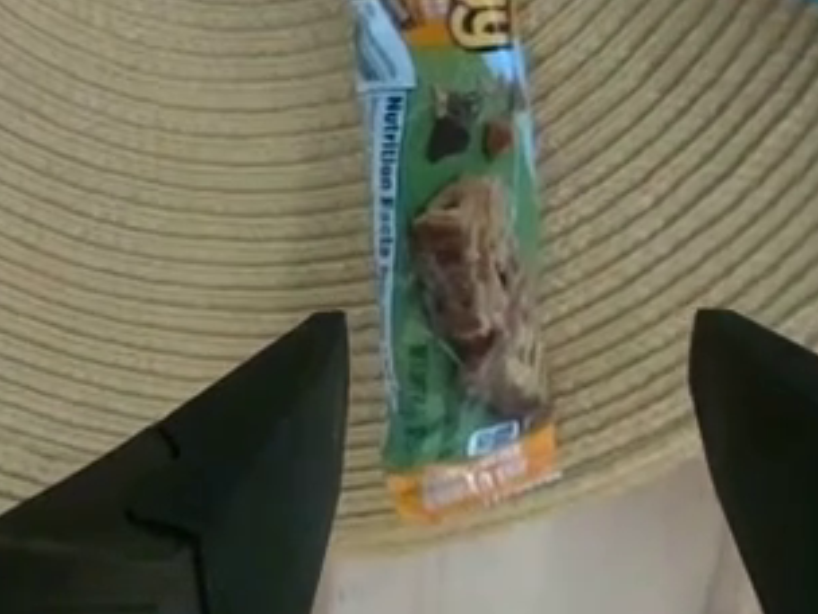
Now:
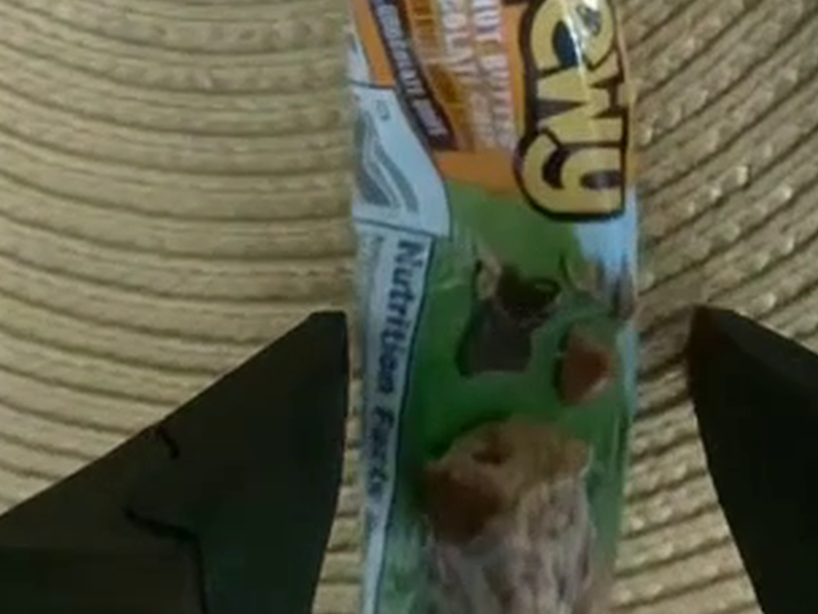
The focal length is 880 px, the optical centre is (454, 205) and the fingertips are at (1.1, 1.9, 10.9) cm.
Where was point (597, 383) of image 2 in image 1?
[507, 146]
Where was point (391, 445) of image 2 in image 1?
[392, 220]
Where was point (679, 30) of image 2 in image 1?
out of view
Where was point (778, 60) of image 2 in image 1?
out of view
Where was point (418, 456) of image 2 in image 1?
[409, 219]
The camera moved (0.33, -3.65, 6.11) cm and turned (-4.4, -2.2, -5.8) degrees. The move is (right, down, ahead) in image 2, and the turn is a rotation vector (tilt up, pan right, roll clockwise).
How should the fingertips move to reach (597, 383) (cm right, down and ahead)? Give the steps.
Match in image 1: (507, 146)
Lens distortion: small
With the camera's turn undone = (507, 146) rotated by (4.4, 2.2, 5.8) degrees = (551, 85)
Shift in y = 85 - 383 = -298 px
Pixels from centre = 85 - 205 = -120 px
Depth = (focal length * move down - pixels from centre * move ahead) / shift = (880 * (-3.65) - (-120) * 6.11) / (-298) = (-3212 - (-733.2)) / (-298) = -2478.8 / (-298) = 8.3 cm
Right of the camera = (x - centre x) * depth / focal length = (597 - 454) * 8.3 / 880 = 1.3 cm
Down from the camera = (y - centre y) * depth / focal length = (383 - 205) * 8.3 / 880 = 1.7 cm
From the fingertips = (right, down, depth) - fingertips = (1.3, 1.7, 8.3) - (1.1, 1.9, 10.9) = (0.2, -0.2, -2.6) cm
Between the fingers? maybe
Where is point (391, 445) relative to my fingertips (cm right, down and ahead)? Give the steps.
Match in image 1: (392, 220)
Lens distortion: small
With the camera's turn undone = (392, 220) rotated by (4.4, 2.2, 5.8) degrees = (428, 148)
Shift in y = 148 - 445 = -297 px
Pixels from centre = 148 - 205 = -57 px
Depth = (focal length * move down - pixels from centre * move ahead) / shift = (880 * (-3.65) - (-57) * 6.11) / (-297) = (-3212 - (-348.27)) / (-297) = -2863.73 / (-297) = 9.6 cm
Right of the camera = (x - centre x) * depth / focal length = (391 - 454) * 9.6 / 880 = -0.7 cm
Down from the camera = (y - centre y) * depth / focal length = (445 - 205) * 9.6 / 880 = 2.6 cm
From the fingertips = (right, down, depth) - fingertips = (-0.7, 2.6, 9.6) - (1.1, 1.9, 10.9) = (-1.8, 0.7, -1.3) cm
Between the fingers? yes
